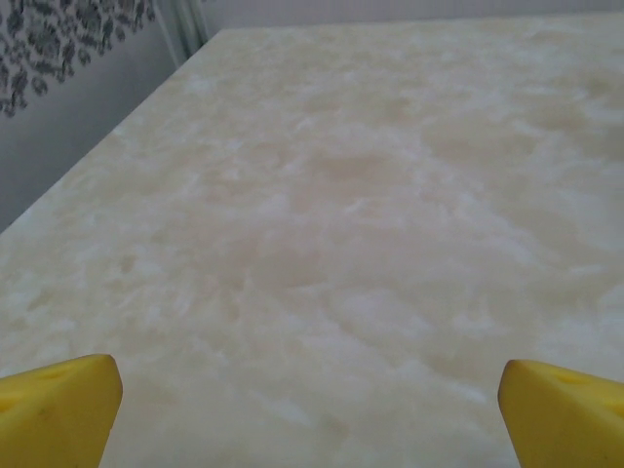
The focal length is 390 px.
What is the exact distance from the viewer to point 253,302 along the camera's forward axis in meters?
0.190

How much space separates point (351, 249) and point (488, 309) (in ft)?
0.236

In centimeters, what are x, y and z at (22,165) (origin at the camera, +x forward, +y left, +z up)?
(31.2, 23.2, 5.9)

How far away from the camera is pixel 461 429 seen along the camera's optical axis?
0.138m

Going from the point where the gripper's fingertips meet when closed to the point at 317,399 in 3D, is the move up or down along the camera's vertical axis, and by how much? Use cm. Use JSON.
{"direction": "down", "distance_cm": 3.1}

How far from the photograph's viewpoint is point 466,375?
0.151 metres

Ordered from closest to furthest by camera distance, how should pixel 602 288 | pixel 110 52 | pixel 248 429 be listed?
pixel 248 429, pixel 602 288, pixel 110 52

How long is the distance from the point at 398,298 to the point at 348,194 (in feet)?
0.264

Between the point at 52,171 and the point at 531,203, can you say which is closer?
the point at 531,203

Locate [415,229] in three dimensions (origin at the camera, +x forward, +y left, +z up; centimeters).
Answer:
(20.9, -6.0, 0.4)

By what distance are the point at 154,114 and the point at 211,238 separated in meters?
0.186

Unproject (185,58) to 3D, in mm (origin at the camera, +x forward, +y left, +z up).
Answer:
(485, 153, 228)

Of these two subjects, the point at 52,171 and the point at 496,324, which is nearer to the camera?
the point at 496,324

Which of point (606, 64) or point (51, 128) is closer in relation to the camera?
point (606, 64)

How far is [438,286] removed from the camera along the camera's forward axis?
0.597ft

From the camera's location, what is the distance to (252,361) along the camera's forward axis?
16.8 centimetres

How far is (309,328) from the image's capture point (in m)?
0.176

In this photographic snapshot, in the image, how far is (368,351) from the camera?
16.4 cm

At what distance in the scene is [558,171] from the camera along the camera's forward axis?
0.740 feet

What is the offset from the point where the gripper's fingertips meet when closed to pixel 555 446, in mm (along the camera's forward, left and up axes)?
(-19, -48, -7)

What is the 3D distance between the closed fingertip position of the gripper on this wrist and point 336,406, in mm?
66

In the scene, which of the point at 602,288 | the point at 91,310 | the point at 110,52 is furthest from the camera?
the point at 110,52

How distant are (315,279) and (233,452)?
0.085m

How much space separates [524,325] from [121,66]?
17.06 inches

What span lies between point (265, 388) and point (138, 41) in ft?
1.377

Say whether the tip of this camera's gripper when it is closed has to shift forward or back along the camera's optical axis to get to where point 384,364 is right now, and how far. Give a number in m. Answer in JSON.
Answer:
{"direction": "forward", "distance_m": 0.066}

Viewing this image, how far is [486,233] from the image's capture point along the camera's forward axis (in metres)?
0.200
